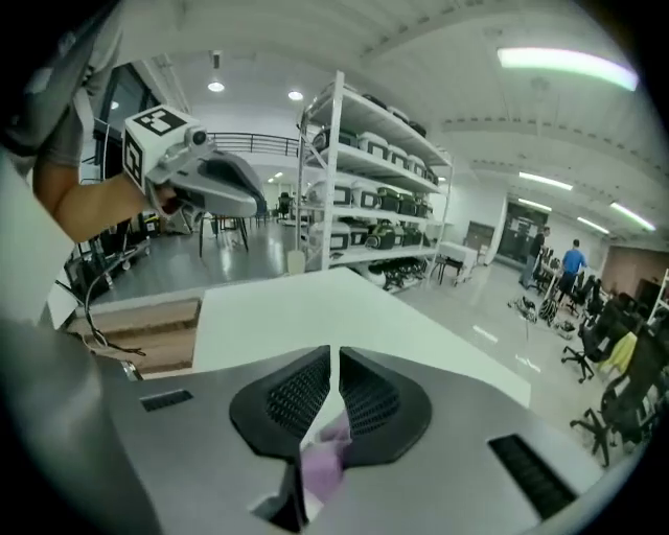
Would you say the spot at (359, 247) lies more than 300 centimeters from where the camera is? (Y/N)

N.

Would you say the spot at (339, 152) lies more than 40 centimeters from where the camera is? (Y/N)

Y.

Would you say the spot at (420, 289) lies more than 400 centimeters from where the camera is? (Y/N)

N.

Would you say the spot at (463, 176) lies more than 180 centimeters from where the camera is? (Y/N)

Y.

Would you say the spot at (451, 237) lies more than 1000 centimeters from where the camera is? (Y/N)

N.

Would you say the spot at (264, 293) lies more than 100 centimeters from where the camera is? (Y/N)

N.

